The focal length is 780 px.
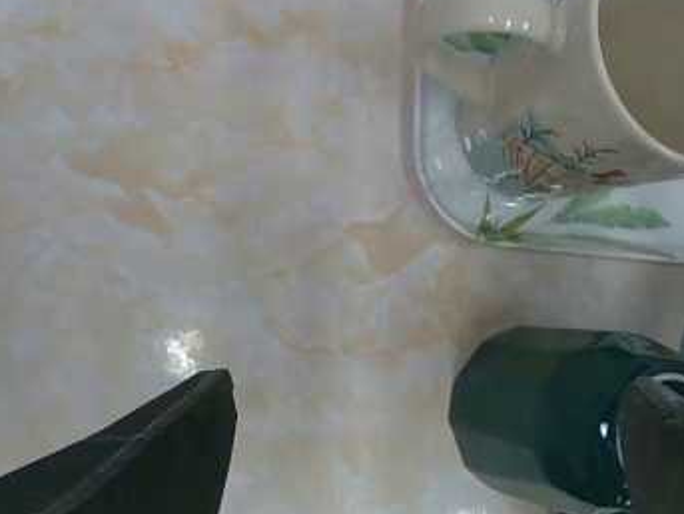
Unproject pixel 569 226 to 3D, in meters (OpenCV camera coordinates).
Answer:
(0.117, -0.016, 0.394)

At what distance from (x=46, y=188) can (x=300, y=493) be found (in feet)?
0.559

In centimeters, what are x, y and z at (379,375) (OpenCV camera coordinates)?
(1.8, 5.6, 36.5)

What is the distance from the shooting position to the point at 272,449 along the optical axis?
349mm

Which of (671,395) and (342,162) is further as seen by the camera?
(342,162)

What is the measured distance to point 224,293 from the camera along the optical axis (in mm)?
351

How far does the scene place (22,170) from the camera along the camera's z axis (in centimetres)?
33.6

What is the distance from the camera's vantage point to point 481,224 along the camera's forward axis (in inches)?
15.05

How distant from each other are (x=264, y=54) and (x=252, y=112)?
2.8 centimetres

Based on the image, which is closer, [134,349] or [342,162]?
[134,349]

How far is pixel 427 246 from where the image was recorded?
37.8cm

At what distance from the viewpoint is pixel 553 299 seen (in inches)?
15.44

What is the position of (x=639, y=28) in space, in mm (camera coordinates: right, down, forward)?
(124, -95, 318)

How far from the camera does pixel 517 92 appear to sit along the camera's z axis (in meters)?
0.305

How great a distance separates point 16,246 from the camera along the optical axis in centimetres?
33.2

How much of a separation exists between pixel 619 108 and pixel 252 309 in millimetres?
182

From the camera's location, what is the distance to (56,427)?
32.8 centimetres

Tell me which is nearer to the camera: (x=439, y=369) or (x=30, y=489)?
(x=30, y=489)

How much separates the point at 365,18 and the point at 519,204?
117 mm

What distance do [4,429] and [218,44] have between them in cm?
18.7

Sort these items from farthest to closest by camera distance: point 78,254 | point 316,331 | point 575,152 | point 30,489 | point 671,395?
1. point 316,331
2. point 78,254
3. point 575,152
4. point 671,395
5. point 30,489

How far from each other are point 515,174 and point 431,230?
0.173 ft

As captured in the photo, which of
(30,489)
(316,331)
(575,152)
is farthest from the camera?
(316,331)
